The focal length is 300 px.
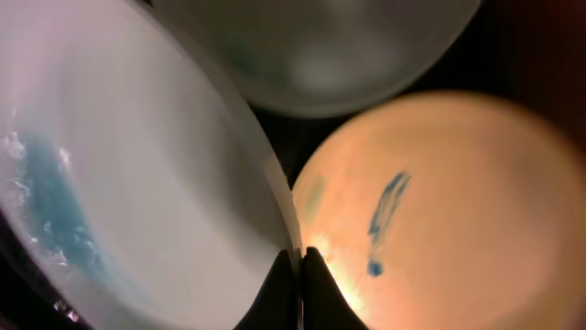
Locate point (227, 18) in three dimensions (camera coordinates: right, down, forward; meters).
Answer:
(-0.038, -0.087, 0.177)

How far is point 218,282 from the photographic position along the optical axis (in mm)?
116

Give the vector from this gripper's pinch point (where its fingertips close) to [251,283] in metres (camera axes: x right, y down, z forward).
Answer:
(-0.014, 0.009, 0.015)

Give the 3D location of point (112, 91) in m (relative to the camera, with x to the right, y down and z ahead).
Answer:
(-0.061, -0.025, 0.101)

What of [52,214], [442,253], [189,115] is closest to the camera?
[189,115]

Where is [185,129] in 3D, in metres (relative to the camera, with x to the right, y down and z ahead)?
(-0.035, -0.011, 0.099)

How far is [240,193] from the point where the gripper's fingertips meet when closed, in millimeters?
31

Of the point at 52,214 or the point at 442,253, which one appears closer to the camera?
the point at 52,214

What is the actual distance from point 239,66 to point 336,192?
0.104 metres

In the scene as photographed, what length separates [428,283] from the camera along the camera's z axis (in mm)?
214

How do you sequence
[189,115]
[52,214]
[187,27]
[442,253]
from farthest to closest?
[442,253]
[187,27]
[52,214]
[189,115]

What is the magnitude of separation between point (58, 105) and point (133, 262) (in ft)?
0.226

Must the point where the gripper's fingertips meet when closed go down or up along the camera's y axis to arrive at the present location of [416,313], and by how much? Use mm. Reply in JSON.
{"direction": "down", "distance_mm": 74}

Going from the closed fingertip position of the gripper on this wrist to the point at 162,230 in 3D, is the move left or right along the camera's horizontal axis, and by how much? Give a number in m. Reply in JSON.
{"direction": "left", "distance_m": 0.050}

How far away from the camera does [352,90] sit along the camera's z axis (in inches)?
7.49

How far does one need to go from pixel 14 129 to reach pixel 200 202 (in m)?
0.083

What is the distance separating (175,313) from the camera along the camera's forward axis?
0.130 m

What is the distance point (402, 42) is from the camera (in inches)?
7.31

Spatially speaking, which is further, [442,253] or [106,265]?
[442,253]

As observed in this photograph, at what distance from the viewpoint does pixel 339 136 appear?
0.648 ft

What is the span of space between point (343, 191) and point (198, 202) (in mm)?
119

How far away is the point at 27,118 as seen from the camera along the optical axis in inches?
4.54

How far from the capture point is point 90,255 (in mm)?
131

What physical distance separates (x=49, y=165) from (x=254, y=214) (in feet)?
0.294

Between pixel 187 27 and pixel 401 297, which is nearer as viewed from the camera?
pixel 187 27

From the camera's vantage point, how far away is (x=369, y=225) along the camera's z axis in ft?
0.688

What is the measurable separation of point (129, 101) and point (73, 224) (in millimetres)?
67
